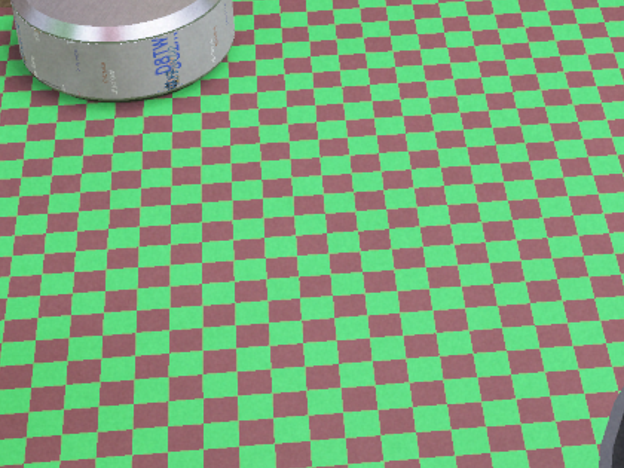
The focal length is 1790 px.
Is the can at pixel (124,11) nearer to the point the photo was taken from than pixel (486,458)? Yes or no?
no

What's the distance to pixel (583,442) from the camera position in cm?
54.8

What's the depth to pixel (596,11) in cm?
72.9

